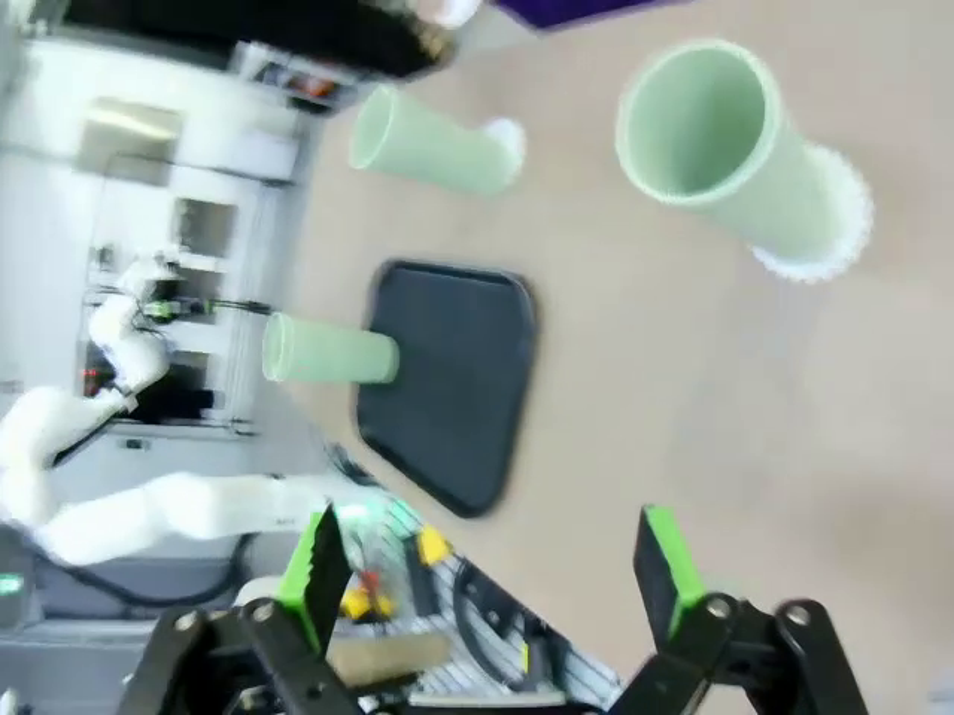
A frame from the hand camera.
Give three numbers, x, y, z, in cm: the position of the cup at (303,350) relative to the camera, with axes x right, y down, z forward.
(-21.9, -2.6, 62.8)

